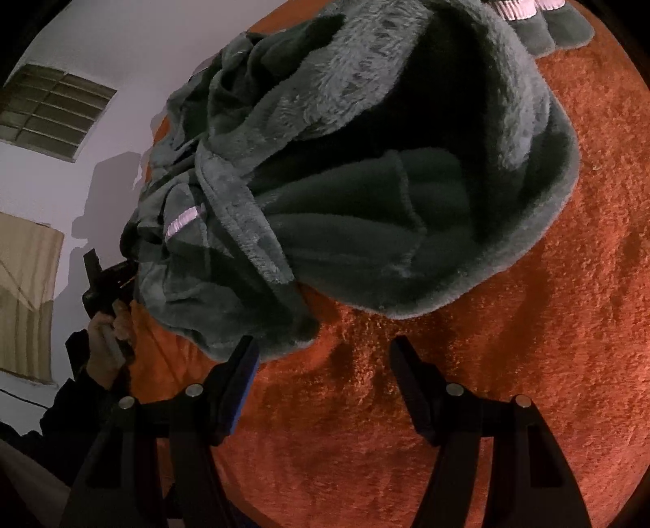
Who's closer to the camera, the shaggy orange-red plush cover @ [507, 365] or point [364, 417]? Tell me briefly. Answer: The shaggy orange-red plush cover @ [507, 365], I think.
What distance is the dark grey fluffy fleece garment @ [365, 211] from the camera at? Tell me briefly. Answer: Maybe 134 millimetres.
Camera-wise, point [178, 358] or point [508, 261], which is closer? Tell me briefly. Answer: Point [508, 261] is closer to the camera.
Which is the more distant of point [365, 63] and point [287, 72]? Tell me briefly. Answer: I think point [287, 72].
